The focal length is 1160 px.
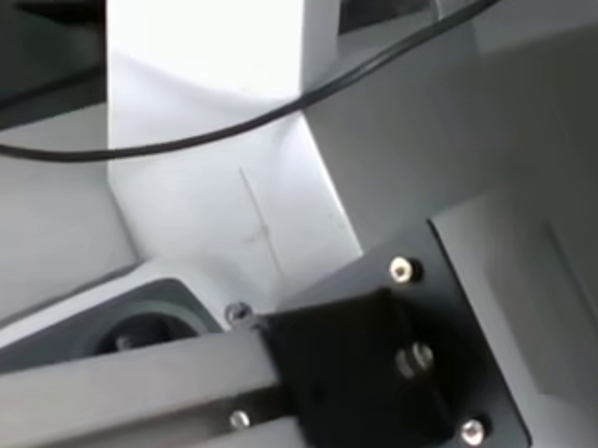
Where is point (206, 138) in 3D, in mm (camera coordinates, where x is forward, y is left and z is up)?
(489, 38, 35)

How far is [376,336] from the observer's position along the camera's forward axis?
0.323 m

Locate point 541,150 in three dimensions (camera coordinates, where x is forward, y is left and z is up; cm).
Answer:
(57.7, -12.1, 3.7)

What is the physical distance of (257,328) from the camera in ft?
0.975

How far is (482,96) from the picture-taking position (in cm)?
56.7

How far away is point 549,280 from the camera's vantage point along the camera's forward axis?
46.8cm

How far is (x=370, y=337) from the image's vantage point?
0.321 m

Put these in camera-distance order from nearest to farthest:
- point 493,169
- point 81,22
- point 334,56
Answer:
point 334,56, point 493,169, point 81,22

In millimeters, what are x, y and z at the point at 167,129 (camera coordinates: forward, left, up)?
(511, 57, 41)

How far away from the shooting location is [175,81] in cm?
49.6

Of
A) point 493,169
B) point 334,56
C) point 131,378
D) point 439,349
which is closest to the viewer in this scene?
point 131,378

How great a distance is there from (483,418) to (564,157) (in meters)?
0.287

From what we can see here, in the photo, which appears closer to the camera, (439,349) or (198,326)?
(439,349)

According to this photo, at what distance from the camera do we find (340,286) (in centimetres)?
34.9

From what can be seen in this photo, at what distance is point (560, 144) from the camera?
1.929 ft

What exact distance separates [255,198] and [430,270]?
18.2 centimetres

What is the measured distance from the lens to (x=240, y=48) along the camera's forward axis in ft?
1.549

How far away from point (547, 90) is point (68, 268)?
259 millimetres

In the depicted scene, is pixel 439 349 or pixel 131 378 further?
pixel 439 349

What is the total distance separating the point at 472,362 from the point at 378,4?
24.7cm

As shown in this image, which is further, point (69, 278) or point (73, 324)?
point (69, 278)

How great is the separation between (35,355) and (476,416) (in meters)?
0.195

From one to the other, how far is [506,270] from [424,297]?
0.058 meters
